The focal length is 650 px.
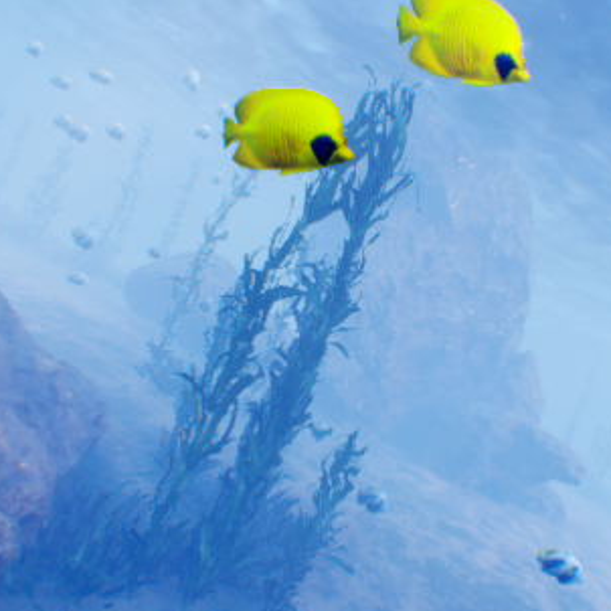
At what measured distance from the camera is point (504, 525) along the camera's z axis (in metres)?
19.8

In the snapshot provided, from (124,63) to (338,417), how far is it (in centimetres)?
3153

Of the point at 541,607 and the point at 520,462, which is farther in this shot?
the point at 520,462

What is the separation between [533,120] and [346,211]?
46.8 feet

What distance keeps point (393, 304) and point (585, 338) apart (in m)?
54.8

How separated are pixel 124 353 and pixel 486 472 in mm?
13227

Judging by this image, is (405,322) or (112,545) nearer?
(112,545)

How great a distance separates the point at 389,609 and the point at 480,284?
56.2 feet

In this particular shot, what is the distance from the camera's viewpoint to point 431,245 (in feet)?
83.5

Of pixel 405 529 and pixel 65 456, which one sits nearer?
pixel 65 456

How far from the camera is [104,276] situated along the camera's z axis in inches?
1498

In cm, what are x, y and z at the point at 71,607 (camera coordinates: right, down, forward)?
(-327, 434, 966)

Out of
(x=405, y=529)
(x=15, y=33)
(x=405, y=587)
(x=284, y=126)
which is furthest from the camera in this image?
(x=15, y=33)

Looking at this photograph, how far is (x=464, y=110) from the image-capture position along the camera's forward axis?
78.2 ft

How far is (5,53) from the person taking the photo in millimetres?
67003

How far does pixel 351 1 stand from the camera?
788 inches

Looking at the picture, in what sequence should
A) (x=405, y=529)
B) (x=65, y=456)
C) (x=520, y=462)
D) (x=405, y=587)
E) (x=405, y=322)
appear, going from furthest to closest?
(x=405, y=322) → (x=520, y=462) → (x=405, y=529) → (x=405, y=587) → (x=65, y=456)

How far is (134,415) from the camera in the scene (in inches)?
593

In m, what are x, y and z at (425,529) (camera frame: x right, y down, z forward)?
(3.08, 5.59, 15.83)

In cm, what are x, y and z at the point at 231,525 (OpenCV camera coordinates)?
(-113, 357, 1067)

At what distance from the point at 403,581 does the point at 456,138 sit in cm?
1927

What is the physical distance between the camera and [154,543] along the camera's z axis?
10079 mm

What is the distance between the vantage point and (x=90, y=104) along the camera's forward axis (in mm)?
74240
